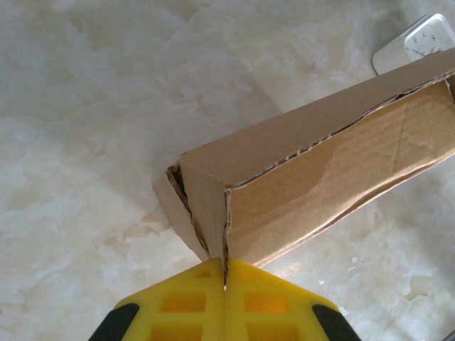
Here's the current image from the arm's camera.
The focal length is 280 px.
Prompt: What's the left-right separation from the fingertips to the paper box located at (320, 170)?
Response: 3.8 centimetres to the right

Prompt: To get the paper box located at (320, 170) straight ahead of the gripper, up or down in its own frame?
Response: up

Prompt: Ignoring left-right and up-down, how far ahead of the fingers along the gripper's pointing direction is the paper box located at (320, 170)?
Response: 3.1 centimetres

